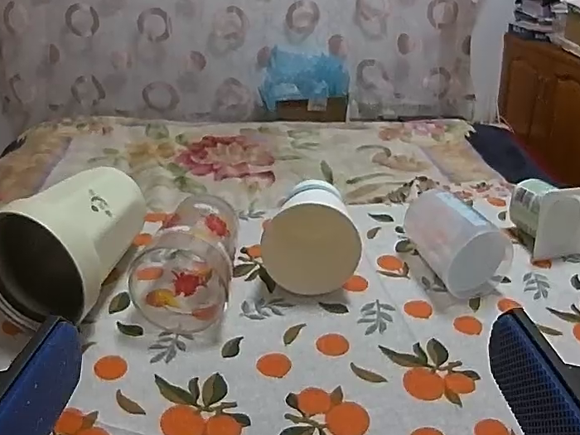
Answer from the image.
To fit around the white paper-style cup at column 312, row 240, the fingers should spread sixty-nine millimetres.
